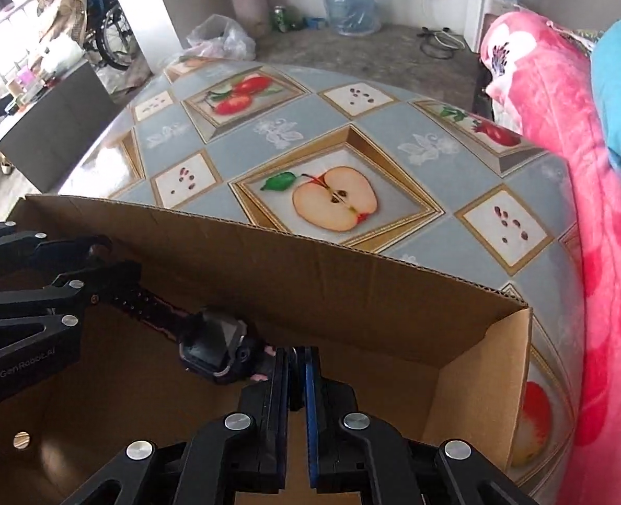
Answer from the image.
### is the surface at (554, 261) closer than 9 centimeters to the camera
No.

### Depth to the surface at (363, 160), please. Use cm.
About 26.6 centimeters.

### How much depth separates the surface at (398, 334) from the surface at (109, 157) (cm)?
About 18.7 centimeters.

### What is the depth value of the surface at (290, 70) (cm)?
About 36.8 centimeters.

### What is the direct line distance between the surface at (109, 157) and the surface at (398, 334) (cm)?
About 38.2 centimeters.

